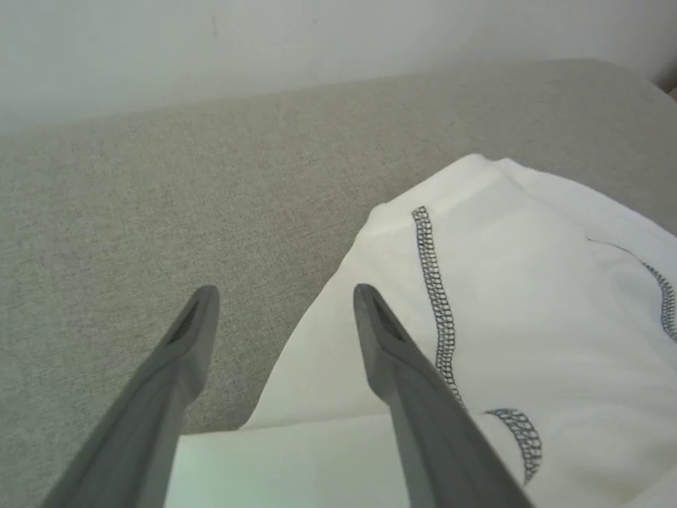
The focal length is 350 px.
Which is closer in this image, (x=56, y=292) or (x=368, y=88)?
(x=56, y=292)

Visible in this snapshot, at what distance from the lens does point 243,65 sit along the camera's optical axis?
0.355 m

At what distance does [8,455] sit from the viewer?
0.119 m

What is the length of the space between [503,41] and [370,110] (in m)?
0.325

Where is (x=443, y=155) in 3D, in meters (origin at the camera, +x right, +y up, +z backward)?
(0.082, 0.078, -0.283)

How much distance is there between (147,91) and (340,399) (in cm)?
35.1

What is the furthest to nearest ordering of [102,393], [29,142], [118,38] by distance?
[118,38]
[29,142]
[102,393]

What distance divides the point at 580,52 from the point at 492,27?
0.767ft

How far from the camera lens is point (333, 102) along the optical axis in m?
0.303

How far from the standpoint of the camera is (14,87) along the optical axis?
268 mm

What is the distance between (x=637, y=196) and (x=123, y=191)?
396mm

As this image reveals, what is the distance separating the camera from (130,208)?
19.4cm

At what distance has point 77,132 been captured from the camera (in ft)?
0.750

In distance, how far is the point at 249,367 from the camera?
0.518ft

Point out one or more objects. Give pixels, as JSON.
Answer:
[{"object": "cloth", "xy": [521, 318]}]

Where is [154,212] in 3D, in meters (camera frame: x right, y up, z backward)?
(-0.110, 0.024, -0.196)

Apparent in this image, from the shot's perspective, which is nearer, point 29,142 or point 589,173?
point 29,142

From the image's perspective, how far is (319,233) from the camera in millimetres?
210
